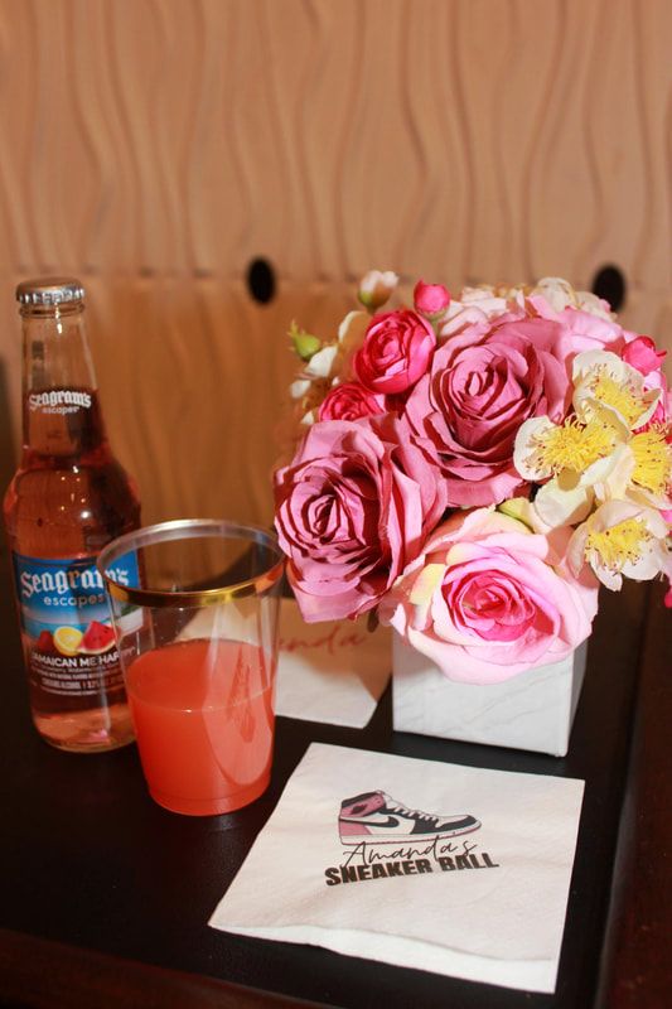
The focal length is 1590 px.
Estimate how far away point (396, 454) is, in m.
0.66
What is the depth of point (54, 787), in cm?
71.2
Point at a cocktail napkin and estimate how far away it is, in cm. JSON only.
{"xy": [414, 867], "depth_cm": 64.5}
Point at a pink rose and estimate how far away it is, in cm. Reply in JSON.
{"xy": [492, 599], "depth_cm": 63.5}
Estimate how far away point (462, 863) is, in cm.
64.7
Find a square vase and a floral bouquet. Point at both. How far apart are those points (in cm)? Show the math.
Square vase: pixel (491, 704), depth ≈ 71.5 cm
Floral bouquet: pixel (475, 472), depth ≈ 65.3 cm
Difference in the image plane ≈ 10.4 cm
Depth difference = 71.5 - 65.3 = 6.2 cm
Total distance = sqrt(difference in the image plane^2 + depth difference^2) = sqrt(10.4^2 + 6.2^2) = 12.1 cm
